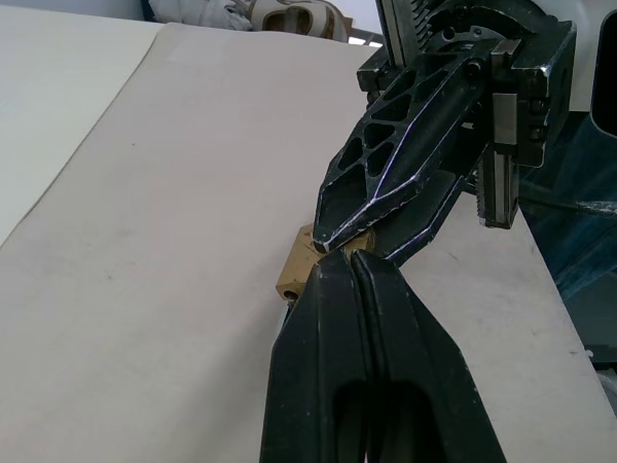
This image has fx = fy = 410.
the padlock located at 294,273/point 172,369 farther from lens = Point 172,369.
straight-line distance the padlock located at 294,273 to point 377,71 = 8.0 cm.
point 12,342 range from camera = 20.5 cm.
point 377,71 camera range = 14.4 cm.
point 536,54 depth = 11.6 cm.
